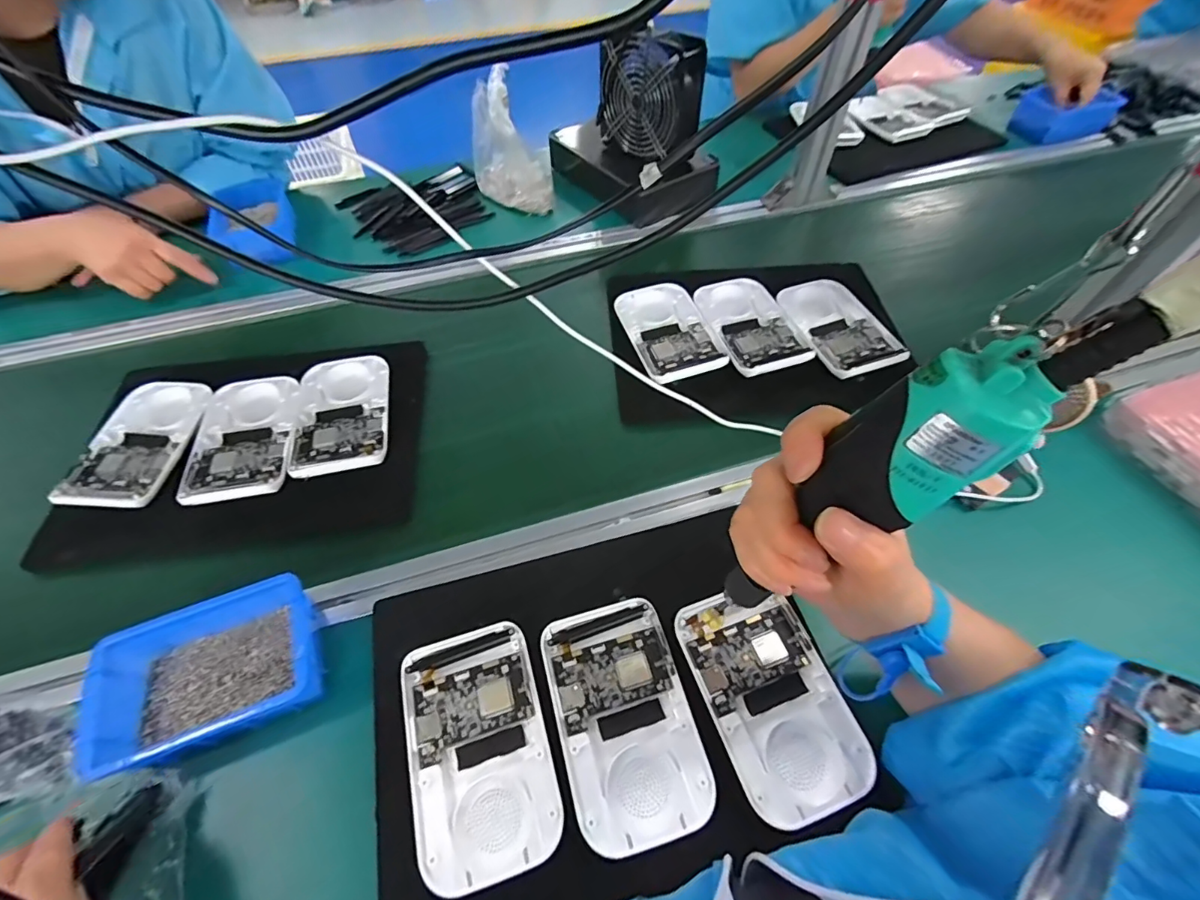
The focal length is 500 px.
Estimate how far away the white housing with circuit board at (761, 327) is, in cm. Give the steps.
Endpoints: (723, 281), (781, 369)
Real size ≈ 12.7 cm
Size in pixels = √((781 - 723)² + (369 - 281)²) = 105 px
Distance from the camera = focal length × real size / size in pixels = 500 × 12.7 / 105 = 60.5 cm
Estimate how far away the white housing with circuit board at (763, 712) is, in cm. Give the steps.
Endpoints: (720, 594), (830, 815)
Real size ≈ 18.6 cm
Size in pixels = √((830 - 720)² + (815 - 594)²) = 247 px
Distance from the camera = focal length × real size / size in pixels = 500 × 18.6 / 247 = 37.7 cm
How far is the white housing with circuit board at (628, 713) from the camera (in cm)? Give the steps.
Endpoints: (589, 611), (659, 846)
Real size ≈ 18.2 cm
Size in pixels = √((659 - 589)² + (846 - 611)²) = 245 px
Distance from the camera = focal length × real size / size in pixels = 500 × 18.2 / 245 = 37.1 cm
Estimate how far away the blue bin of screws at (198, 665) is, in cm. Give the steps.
Endpoints: (76, 722), (319, 633)
Real size ≈ 19.9 cm
Size in pixels = √((319 - 76)² + (722 - 633)²) = 259 px
Distance from the camera = focal length × real size / size in pixels = 500 × 19.9 / 259 = 38.4 cm
